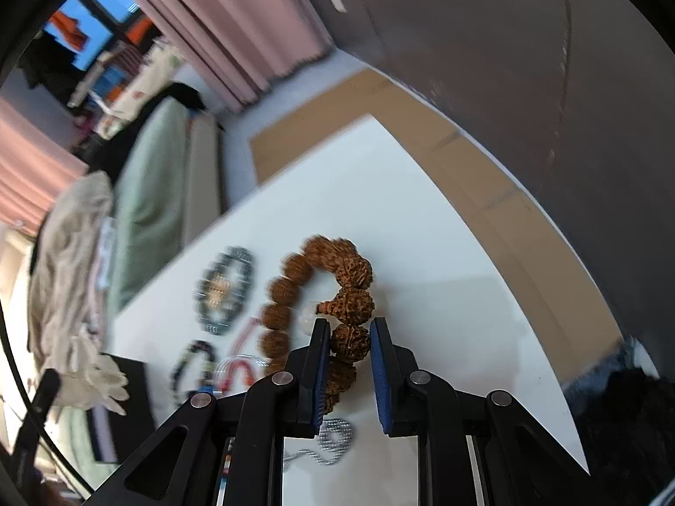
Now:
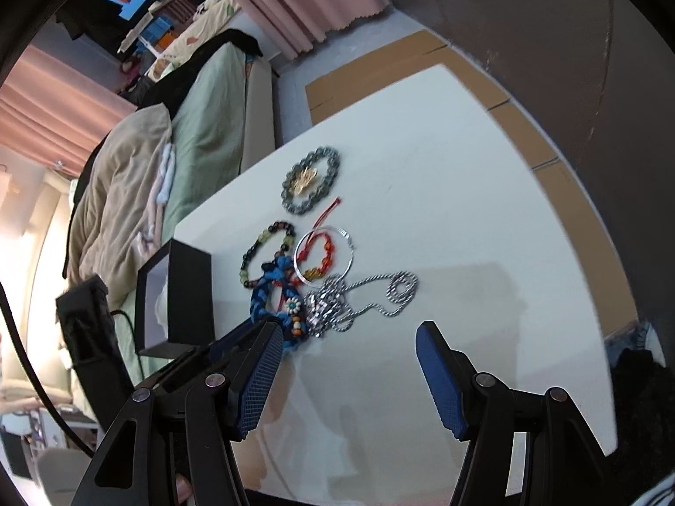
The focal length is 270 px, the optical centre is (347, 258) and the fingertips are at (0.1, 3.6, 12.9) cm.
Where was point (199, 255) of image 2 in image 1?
[131, 365]
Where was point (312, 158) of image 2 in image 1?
[225, 262]
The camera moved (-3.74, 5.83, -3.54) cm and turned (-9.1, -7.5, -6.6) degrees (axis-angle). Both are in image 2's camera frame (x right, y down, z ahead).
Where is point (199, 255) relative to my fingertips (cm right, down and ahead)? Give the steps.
Match in image 1: (131, 365)
Lens distortion: too large to triangulate
Depth ~ 28.0 cm
Right of the camera ~ -17.1 cm
Down from the camera ~ -0.4 cm
Offset = (right, down, depth) - fingertips = (-17.1, -0.4, 28.0) - (0.1, 3.6, 12.9) = (-17.2, -4.0, 15.1) cm
Would closing now pinch that exact spot? no
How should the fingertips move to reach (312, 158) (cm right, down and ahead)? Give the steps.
Match in image 1: (225, 262)
Lens distortion: too large to triangulate
Depth ~ 24.9 cm
Right of the camera ~ -3.4 cm
Down from the camera ~ -9.8 cm
Offset = (right, down, depth) - fingertips = (-3.4, -9.8, 24.9) - (0.1, 3.6, 12.9) = (-3.5, -13.4, 12.0) cm
Would closing now pinch that exact spot? no
